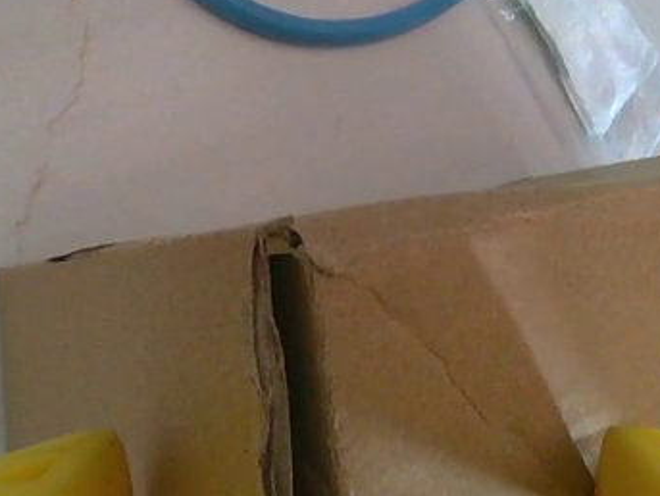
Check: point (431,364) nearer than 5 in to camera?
yes
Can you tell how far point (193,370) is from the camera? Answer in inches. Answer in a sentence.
It's roughly 3.9 in from the lens.
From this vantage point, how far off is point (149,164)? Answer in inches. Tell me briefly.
Maybe 8.6 in.
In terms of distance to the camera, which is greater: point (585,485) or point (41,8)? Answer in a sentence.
Point (41,8) is further.
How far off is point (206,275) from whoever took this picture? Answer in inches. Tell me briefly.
Maybe 3.7 in.
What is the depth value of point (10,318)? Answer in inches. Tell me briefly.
Roughly 7.2 in.
